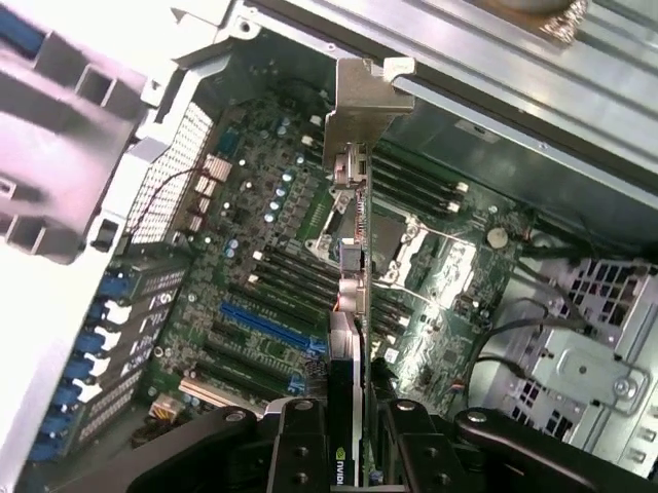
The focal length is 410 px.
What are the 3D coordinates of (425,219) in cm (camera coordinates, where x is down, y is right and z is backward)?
(-3.0, 9.2, -38.4)

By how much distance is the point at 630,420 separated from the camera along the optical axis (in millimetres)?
314

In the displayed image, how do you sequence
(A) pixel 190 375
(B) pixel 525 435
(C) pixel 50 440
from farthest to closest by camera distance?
1. (A) pixel 190 375
2. (C) pixel 50 440
3. (B) pixel 525 435

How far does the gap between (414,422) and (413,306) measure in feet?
0.969

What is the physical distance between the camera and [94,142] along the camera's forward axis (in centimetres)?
39.7

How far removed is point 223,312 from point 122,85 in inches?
9.01

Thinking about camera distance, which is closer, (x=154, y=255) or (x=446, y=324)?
(x=154, y=255)

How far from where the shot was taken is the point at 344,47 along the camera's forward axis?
23.3 centimetres

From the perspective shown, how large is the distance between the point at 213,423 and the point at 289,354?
301 mm

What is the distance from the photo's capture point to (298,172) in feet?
1.259

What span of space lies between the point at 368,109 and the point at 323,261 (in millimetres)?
273

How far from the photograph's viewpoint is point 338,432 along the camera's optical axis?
133 mm

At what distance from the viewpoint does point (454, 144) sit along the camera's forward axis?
0.304 m

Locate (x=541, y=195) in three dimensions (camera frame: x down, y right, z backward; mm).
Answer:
(-46, 176, -333)

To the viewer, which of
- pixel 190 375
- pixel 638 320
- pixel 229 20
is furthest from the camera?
pixel 190 375

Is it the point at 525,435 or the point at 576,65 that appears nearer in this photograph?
the point at 525,435

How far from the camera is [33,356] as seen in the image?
0.403 m

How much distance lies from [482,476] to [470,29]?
42.9 cm

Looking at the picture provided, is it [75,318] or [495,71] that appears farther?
[495,71]

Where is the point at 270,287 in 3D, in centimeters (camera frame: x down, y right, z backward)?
(3.4, -5.4, -38.2)

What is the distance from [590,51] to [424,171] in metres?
0.218

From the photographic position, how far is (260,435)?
0.327 feet

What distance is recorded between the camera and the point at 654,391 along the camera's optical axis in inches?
12.36
